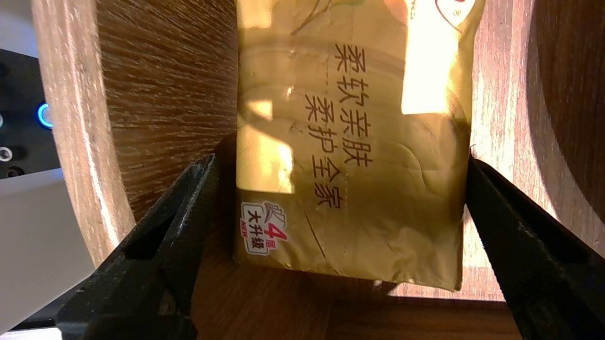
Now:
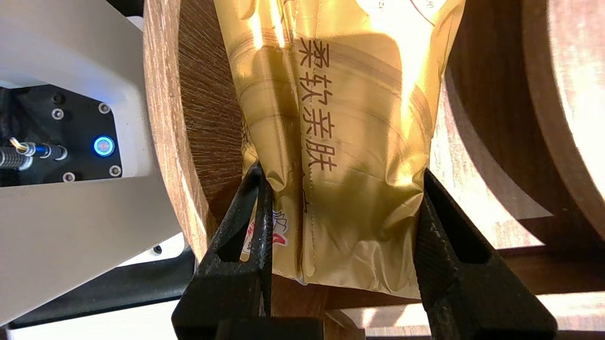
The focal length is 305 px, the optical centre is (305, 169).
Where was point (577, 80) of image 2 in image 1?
out of view
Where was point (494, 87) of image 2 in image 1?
[601, 81]
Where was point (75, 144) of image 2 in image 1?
[15, 109]
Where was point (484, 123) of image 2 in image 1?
[573, 133]
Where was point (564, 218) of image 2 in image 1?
out of view
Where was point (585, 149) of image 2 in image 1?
out of view
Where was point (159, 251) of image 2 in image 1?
hidden
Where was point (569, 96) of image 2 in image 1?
out of view
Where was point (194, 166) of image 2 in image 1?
[127, 189]
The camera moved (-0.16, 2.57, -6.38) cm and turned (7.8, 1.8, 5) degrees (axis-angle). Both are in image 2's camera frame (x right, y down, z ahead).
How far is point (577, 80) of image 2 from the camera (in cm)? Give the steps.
Match in image 1: out of view, so can't triangulate
Estimated depth ≈ 12.7 cm
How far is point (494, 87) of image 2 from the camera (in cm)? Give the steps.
Match in image 1: (601, 81)
Lens distortion: small
Without the rotation = (601, 81) rotated by (-7.8, -1.8, -5) degrees = (567, 103)
Disparity in x = 567 − 494 = 73 px
Pixels from centre = 567 − 305 = 262 px
Depth = (focal length × move right − pixels from centre × move ahead) ÷ disparity = (305 × (-0.16) − 262 × (-6.38)) ÷ 73 = (-48.8 − (-1671.56)) ÷ 73 = 1622.76 ÷ 73 = 22.2 cm
